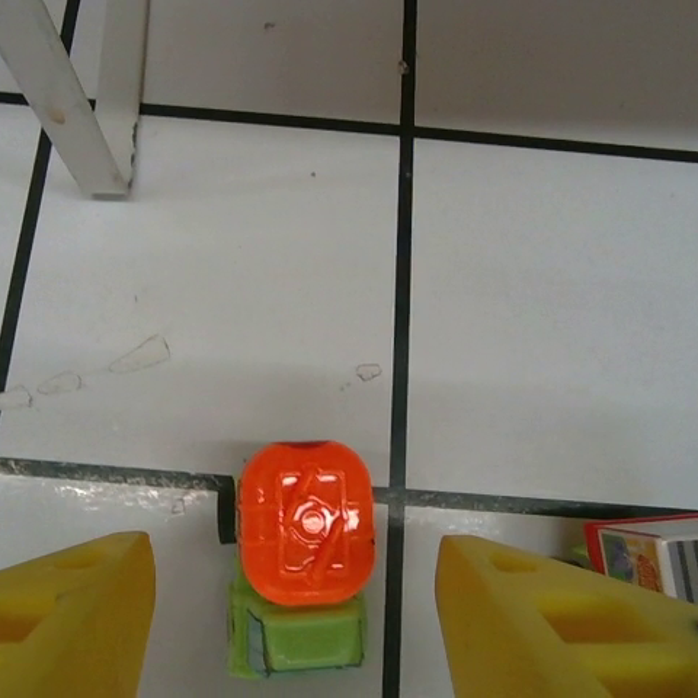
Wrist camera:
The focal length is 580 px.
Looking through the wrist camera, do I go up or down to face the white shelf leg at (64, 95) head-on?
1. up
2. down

1

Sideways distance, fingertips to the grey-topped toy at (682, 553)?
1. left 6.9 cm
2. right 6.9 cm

2

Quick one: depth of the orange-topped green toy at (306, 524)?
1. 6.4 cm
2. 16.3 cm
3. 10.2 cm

3

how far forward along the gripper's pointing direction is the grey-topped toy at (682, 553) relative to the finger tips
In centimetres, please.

0.7 cm.

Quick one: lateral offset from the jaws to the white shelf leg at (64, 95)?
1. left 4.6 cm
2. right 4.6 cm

1

